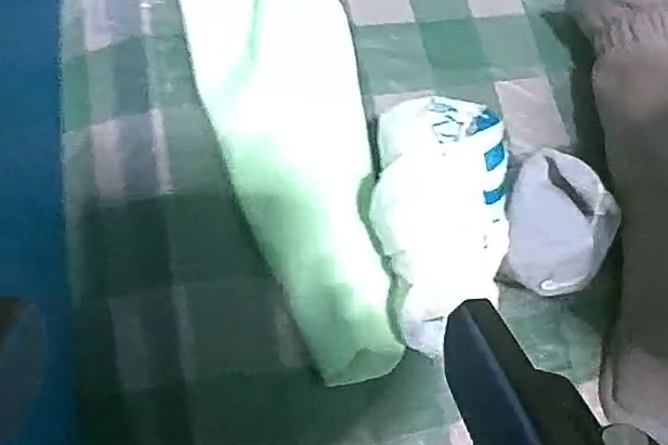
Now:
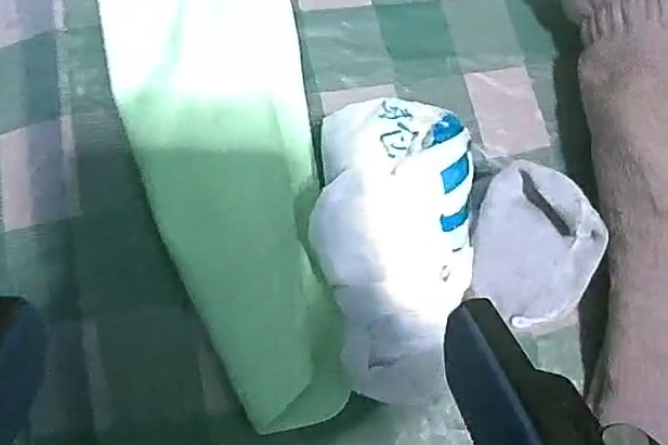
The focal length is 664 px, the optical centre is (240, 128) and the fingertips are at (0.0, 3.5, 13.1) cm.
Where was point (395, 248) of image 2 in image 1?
[444, 220]
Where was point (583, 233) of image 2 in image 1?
[600, 211]
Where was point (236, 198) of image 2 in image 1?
[305, 182]
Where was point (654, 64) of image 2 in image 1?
[658, 71]
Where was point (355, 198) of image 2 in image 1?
[409, 179]
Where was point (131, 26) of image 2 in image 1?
[211, 34]
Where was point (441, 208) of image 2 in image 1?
[483, 184]
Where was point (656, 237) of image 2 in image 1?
[662, 219]
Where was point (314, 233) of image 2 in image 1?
[373, 211]
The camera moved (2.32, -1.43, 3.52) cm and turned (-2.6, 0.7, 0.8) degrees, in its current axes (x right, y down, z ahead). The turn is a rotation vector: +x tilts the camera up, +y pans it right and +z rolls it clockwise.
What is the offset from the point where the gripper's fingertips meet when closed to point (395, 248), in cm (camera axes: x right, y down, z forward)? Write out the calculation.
Match in image 1: (444, 220)
Lens distortion: small
Corrected for the turn = (444, 220) rotated by (2.6, -0.7, -0.8) degrees = (435, 186)
Disparity in y = 186 - 248 = -62 px
Pixels from centre = 186 - 128 = 58 px
Depth = (focal length · move down - pixels from centre · move ahead) / disparity = (664 · (-1.43) - 58 · 3.52) / (-62) = (-949.52 - 204.16) / (-62) = -1153.68 / (-62) = 18.6 cm
Right of the camera = (x - centre x) · depth / focal length = (395 - 240) · 18.6 / 664 = 4.3 cm
Down from the camera = (y - centre y) · depth / focal length = (248 - 128) · 18.6 / 664 = 3.4 cm
Offset = (right, down, depth) - fingertips = (4.3, 3.4, 18.6) - (0.0, 3.5, 13.1) = (4.3, -0.1, 5.5) cm
Would closing now pinch that exact spot? no
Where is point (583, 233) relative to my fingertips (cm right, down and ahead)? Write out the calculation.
Match in image 1: (600, 211)
Lens distortion: significant, but it mostly cancels in the depth
Corrected for the turn = (600, 211) rotated by (2.6, -0.7, -0.8) degrees = (589, 175)
Disparity in y = 175 - 233 = -58 px
Pixels from centre = 175 - 128 = 47 px
Depth = (focal length · move down - pixels from centre · move ahead) / disparity = (664 · (-1.43) - 47 · 3.52) / (-58) = (-949.52 - 165.44) / (-58) = -1114.96 / (-58) = 19.2 cm
Right of the camera ≈ 11.0 cm
Down from the camera ≈ 3.4 cm
Offset = (right, down, depth) - fingertips = (11.0, 3.4, 19.2) - (0.0, 3.5, 13.1) = (11.0, -0.1, 6.1) cm
Would closing now pinch that exact spot? no
